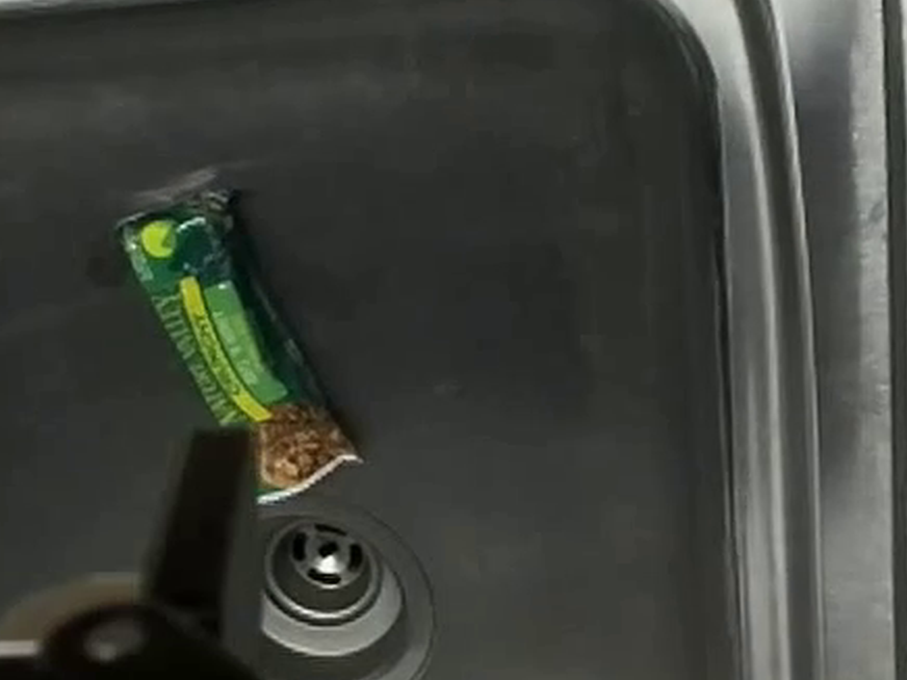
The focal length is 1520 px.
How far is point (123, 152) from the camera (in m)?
0.592
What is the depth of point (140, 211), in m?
0.600
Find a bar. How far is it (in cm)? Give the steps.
Location: (227, 323)
Edge pixels: (162, 193), (304, 490)
Size in pixels = √((304 - 162)² + (490 - 193)²) = 329 px
Physical size ≈ 13.3 cm
Depth = focal length × physical size / size in pixels = 1520 × 13.3 / 329 = 61.4 cm
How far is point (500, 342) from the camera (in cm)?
59.7
